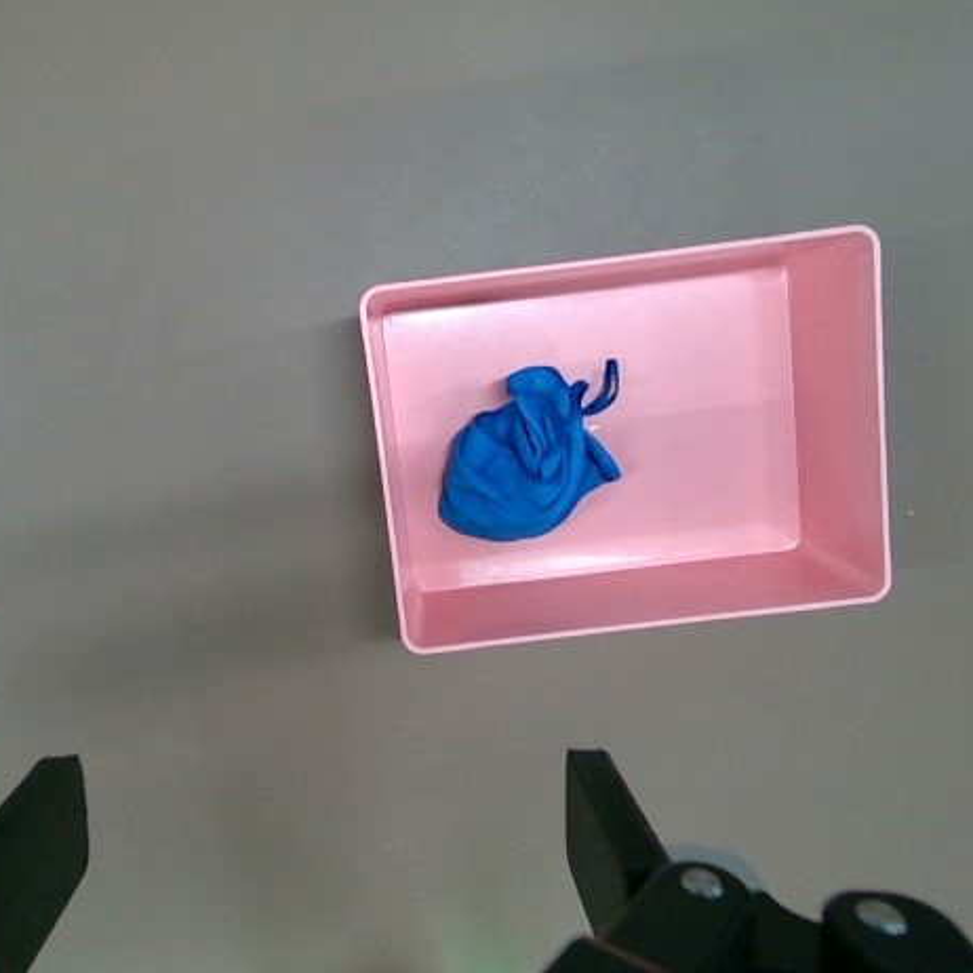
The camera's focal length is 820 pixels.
Query: What is the wad near (523, 460)'s position relative to the fingertips, in the tool frame? No need to be exact.
Result: 116 mm to the right, 19 mm up and 420 mm forward from the fingertips.
Query: My fingers need to get to the pink bin near (388, 487). Left or right, up or down, forward or back, by how much each? No need to be exact.
Result: That's 20 mm to the right, 5 mm up and 382 mm forward.
